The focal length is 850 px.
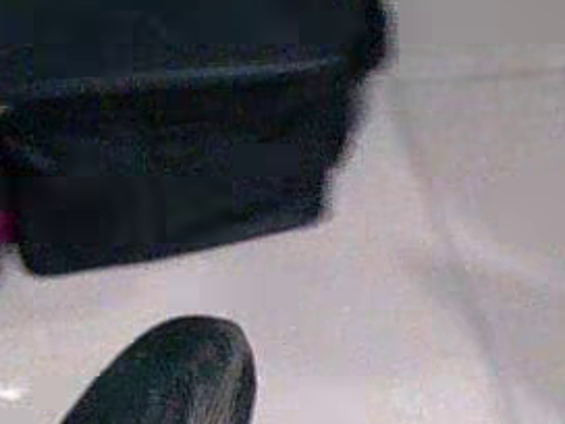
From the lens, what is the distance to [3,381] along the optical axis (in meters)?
0.851

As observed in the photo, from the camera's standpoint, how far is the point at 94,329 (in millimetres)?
886

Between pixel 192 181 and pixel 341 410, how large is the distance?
0.269m

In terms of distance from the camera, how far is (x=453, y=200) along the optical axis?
99.1cm

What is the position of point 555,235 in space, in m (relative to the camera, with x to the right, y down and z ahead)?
(0.312, 0.027, 0.953)

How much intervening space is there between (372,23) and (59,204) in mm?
435

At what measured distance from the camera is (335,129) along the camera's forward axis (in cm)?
88.8

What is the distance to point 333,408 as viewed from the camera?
0.821 metres

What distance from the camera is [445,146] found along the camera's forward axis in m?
1.049

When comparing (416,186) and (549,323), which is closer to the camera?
(549,323)

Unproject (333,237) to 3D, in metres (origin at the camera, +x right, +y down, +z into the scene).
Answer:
(0.058, 0.030, 0.955)

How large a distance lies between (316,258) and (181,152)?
0.198 metres

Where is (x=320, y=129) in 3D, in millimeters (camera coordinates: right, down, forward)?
(40, -82, 870)

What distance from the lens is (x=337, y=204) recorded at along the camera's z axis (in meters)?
0.989

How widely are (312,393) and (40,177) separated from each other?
32.9 cm

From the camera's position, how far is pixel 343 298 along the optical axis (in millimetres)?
903

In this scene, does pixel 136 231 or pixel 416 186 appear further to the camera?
pixel 416 186

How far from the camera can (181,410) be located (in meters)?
0.075

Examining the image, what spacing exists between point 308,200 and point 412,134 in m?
0.198

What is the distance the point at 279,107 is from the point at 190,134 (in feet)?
0.288
